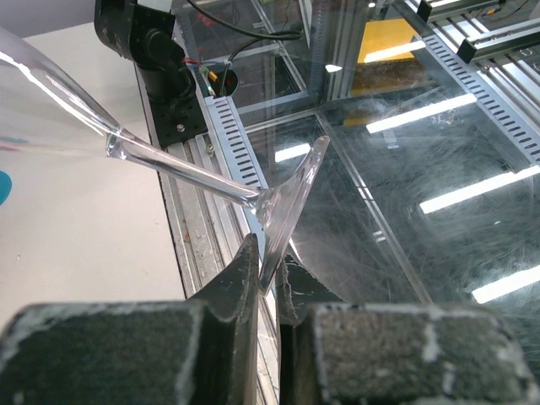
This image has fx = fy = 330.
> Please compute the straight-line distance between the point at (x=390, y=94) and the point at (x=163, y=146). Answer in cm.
34.4 cm
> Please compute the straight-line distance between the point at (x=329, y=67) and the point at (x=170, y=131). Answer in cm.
27.2 cm
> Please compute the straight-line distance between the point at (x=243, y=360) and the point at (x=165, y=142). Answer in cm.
42.3 cm
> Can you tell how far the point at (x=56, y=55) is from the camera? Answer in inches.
22.2 in
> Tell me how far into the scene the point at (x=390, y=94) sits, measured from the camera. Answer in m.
0.496 m
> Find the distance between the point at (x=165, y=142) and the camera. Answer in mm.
453 mm
